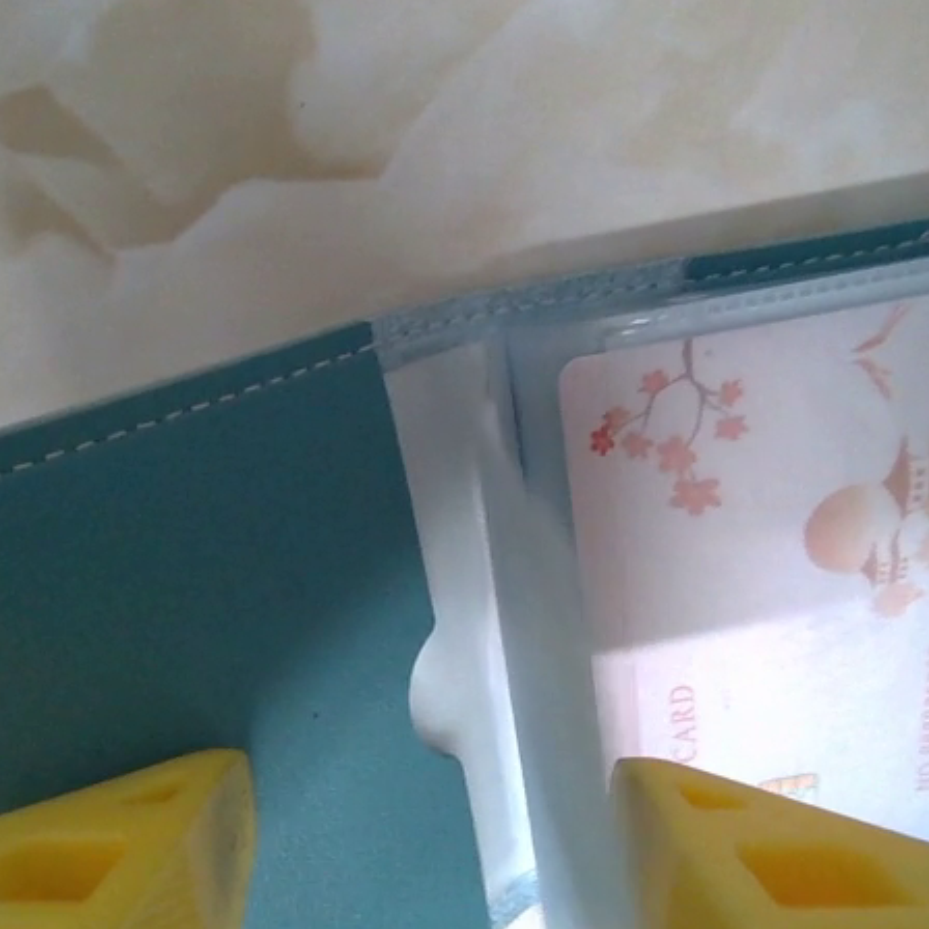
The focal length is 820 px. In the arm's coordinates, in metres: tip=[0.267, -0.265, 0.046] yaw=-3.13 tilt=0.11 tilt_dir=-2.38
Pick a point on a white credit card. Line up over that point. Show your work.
White credit card: at (791, 531)
Where the gripper would land: (420, 684)
Gap right in the picture ≈ 0.048 m
Gap up in the picture ≈ 0.023 m
Picture right, in the arm's axes = (cos(yaw), sin(yaw)) = (cos(-3.13), sin(-3.13)) = (-1.000, -0.012)
Picture up, in the arm's axes = (-sin(yaw), cos(yaw)) = (0.012, -1.000)
Move = gap right × picture right + gap up × picture up = 0.048 × (-1.000, -0.012) + 0.023 × (0.012, -1.000) = (-0.048, -0.024) m
Goal = tip + move = (0.267, -0.265) + (-0.048, -0.024) = (0.219, -0.289) m
Distance to move = √((-0.048)² + (-0.024)²) = 0.054 m
Lined up to begin with (within 0.02 m)? 0.054 ≥ 0.02, so no
